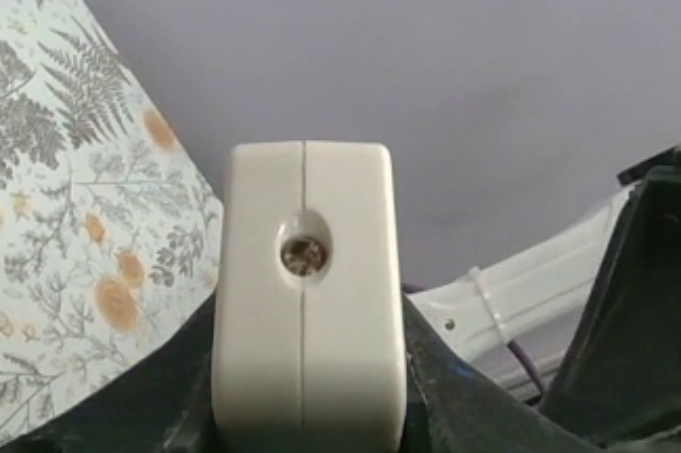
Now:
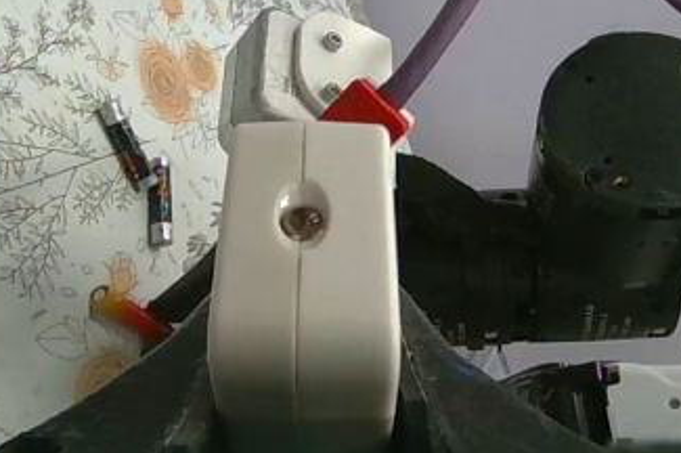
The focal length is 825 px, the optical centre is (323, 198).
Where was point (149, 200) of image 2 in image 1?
out of view
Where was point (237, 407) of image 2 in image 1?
on the gripper
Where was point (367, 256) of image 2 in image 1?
moved
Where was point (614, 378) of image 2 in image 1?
hidden
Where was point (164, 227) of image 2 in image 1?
out of view
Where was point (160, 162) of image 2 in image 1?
out of view
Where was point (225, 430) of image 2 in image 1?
on the gripper
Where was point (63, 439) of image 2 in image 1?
on the gripper
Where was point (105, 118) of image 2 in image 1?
out of view
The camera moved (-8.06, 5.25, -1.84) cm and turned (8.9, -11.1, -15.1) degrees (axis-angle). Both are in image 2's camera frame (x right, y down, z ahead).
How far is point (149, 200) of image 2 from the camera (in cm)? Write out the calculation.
In image 1: out of view, so can't triangulate
Estimated depth: about 38.4 cm
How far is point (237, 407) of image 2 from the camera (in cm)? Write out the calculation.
In image 1: it moves with the camera, so can't triangulate
Estimated depth: about 8.3 cm
